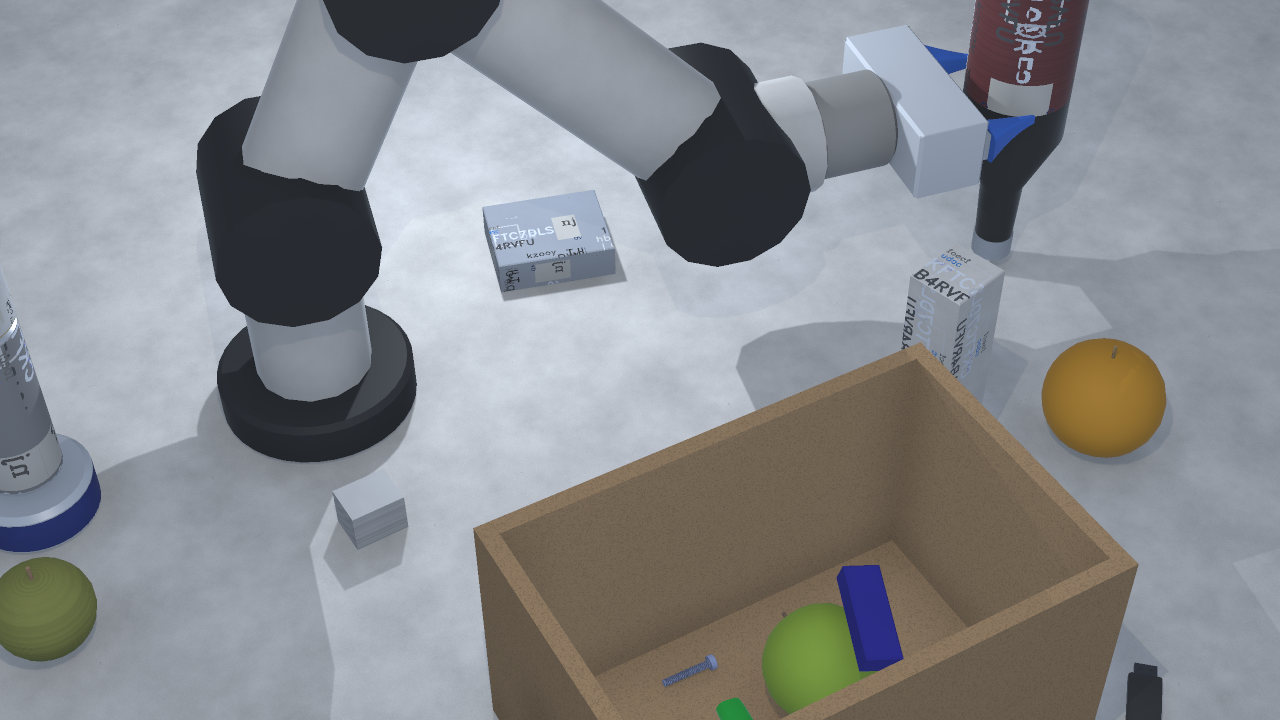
the bottle located at column 1017, row 83 observed depth:
1.3 metres.
less depth (the bolt located at column 688, row 672 vs the point at column 534, row 640):
The point at column 534, row 640.
the point at column 87, row 633 camera range:
1.1 metres.
distance between the bolt located at column 688, row 672 and the point at column 1247, row 543:
0.4 metres.
distance from camera to the block located at column 370, row 509:
1.2 metres.
the point at column 1247, row 543 z-depth:
1.2 metres.
